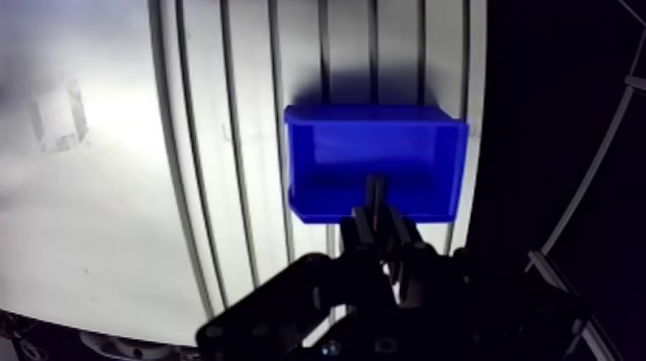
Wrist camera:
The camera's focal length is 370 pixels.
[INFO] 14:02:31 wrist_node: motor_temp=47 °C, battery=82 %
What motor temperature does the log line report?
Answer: 47 °C
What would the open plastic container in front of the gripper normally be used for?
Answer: It is normally used for storing and sorting small parts or other items.
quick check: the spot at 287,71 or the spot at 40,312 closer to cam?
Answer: the spot at 287,71
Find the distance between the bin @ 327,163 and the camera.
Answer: 404 mm
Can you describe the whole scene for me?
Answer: A black robotic gripper reaches toward an open blue plastic bin sitting on a pale surface with dark parallel grooves. To the left is a bright, smooth white surface with a faint greyish mark on it. The right side of the view is mostly dark.
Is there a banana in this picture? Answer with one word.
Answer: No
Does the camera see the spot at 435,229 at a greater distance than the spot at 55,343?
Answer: no
